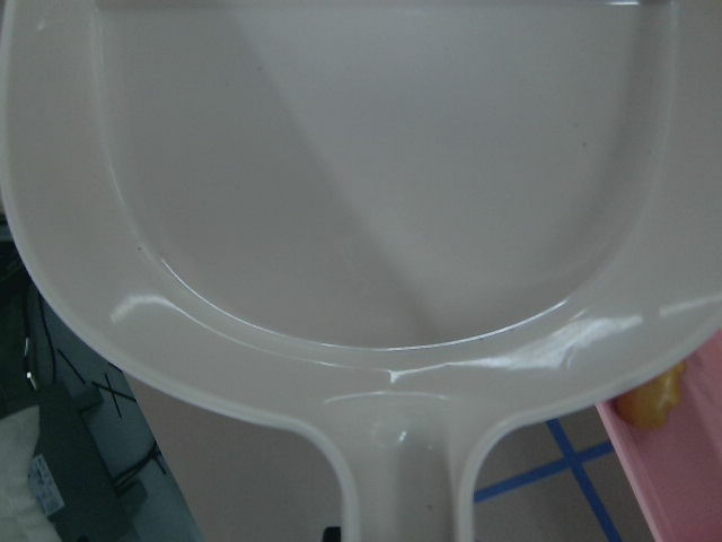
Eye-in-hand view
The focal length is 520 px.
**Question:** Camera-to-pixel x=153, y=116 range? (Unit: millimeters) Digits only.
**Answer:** 183

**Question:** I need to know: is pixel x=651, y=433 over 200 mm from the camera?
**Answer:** Yes

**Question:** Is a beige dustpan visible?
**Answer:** Yes

